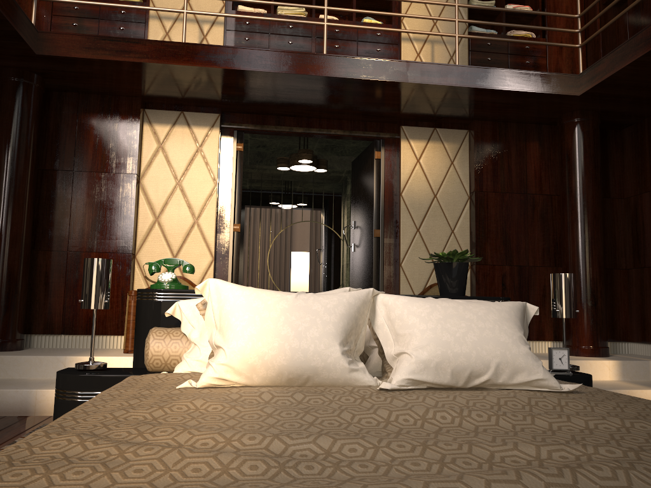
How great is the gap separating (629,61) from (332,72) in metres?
1.93

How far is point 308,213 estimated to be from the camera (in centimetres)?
650

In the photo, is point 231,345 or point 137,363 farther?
point 137,363

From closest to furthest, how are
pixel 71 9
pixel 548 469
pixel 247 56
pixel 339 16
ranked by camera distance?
pixel 548 469, pixel 247 56, pixel 71 9, pixel 339 16

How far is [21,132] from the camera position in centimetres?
388

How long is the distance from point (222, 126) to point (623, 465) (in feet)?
14.0

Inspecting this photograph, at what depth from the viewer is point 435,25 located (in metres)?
4.90

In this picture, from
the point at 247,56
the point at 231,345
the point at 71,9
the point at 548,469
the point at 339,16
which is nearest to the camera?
the point at 548,469

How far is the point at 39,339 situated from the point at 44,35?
2.11 meters

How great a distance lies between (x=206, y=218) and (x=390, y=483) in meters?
3.94

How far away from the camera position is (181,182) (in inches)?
175

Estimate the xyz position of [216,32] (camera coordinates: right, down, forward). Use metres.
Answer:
(-0.89, -1.73, 4.61)

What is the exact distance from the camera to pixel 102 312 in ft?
13.6

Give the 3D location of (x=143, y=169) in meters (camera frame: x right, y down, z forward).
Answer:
(-1.42, -0.58, 4.40)

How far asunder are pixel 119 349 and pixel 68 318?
45 centimetres

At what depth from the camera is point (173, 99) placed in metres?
4.41

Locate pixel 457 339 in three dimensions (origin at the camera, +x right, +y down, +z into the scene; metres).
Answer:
(0.36, 0.26, 1.53)

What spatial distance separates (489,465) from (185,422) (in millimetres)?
566

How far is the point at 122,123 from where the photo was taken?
14.2ft

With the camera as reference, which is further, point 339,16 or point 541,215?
point 339,16

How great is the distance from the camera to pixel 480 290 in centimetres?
458

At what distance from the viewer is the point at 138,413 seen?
43.6 inches

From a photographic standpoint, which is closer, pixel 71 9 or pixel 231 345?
pixel 231 345
